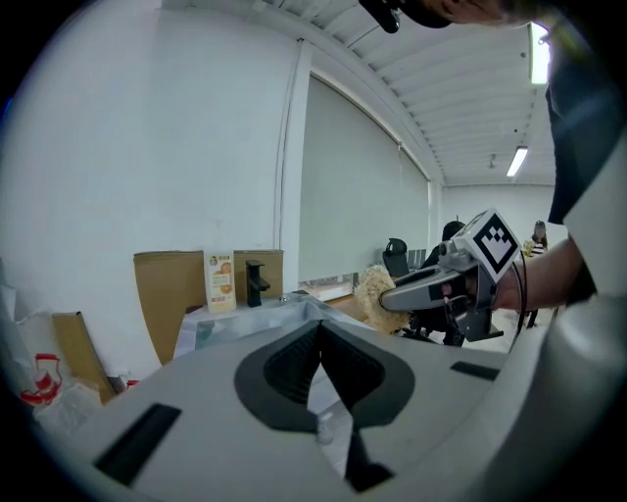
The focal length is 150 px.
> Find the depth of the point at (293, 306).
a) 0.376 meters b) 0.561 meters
b)
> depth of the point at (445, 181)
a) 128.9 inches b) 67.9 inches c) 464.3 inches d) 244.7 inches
a)
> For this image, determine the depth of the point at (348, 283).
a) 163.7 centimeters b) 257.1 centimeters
a)
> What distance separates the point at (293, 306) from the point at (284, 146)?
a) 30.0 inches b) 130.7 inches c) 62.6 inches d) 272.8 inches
a)
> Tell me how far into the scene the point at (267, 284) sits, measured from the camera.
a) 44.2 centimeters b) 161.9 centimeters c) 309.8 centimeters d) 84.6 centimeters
a)
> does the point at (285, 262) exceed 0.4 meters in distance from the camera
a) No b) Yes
b)
